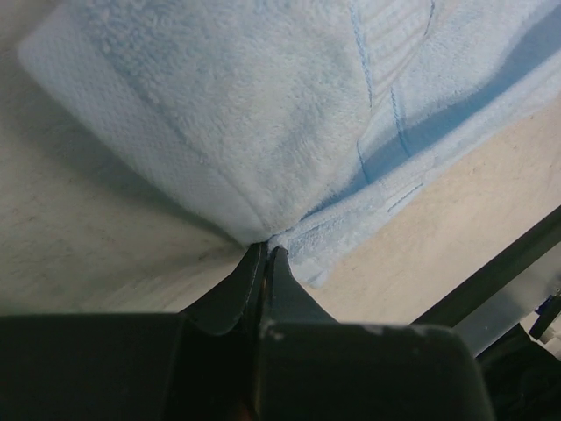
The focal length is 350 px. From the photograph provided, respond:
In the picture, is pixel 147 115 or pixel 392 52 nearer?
pixel 147 115

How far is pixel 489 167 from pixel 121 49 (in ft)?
0.737

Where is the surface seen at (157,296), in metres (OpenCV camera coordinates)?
(-0.050, 0.034, 0.142)

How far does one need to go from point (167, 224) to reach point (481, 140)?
174 mm

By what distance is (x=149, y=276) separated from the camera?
133mm

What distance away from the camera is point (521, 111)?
19.5 centimetres

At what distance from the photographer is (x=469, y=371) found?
3.0 centimetres

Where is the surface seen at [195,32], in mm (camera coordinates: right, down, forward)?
(-21, -45, 85)

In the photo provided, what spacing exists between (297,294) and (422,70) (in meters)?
0.118

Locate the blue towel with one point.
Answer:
(264, 115)

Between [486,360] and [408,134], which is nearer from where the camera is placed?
[408,134]

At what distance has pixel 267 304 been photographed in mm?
84

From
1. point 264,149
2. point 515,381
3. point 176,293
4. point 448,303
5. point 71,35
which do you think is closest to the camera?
point 71,35

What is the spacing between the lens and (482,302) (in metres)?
0.460

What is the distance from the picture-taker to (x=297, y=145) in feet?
0.411

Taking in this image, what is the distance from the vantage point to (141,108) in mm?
89

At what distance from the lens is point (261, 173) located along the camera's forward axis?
0.124 metres

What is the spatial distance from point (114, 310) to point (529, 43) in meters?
0.224
